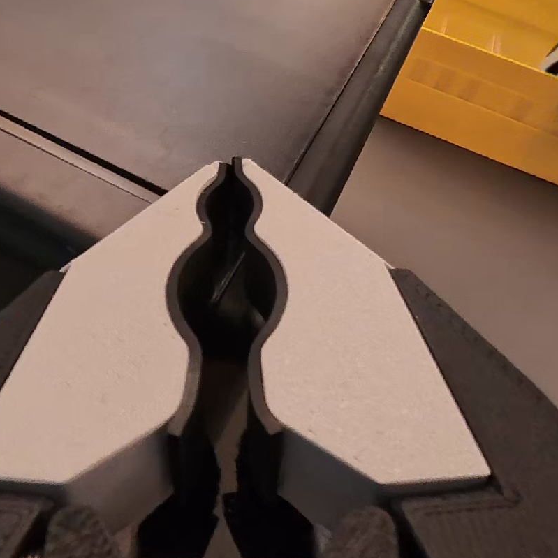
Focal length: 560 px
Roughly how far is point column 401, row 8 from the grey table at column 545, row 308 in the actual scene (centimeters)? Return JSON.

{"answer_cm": 30.2}

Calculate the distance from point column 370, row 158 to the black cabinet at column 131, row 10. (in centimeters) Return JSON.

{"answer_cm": 34.8}

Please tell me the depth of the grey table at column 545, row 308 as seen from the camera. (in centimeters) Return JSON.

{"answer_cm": 45.7}

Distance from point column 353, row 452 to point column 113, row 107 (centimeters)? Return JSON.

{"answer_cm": 12.7}

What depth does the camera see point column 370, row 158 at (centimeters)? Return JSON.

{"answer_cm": 50.8}

